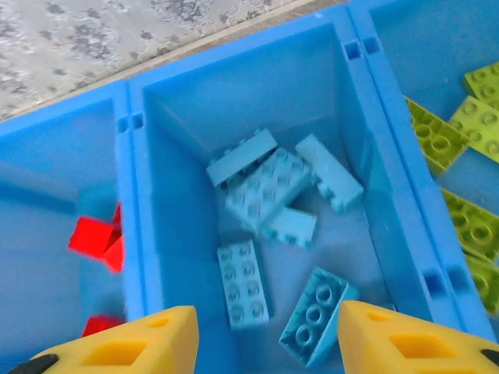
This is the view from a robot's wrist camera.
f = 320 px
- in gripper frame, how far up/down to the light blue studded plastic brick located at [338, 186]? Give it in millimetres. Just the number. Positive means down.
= 26
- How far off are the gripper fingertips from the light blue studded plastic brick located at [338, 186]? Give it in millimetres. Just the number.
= 169
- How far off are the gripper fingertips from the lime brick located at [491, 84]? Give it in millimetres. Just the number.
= 281
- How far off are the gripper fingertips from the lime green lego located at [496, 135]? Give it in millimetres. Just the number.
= 248
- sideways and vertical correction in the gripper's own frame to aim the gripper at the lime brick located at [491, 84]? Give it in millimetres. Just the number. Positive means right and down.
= 187, -45
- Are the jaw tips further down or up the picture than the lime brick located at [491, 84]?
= down
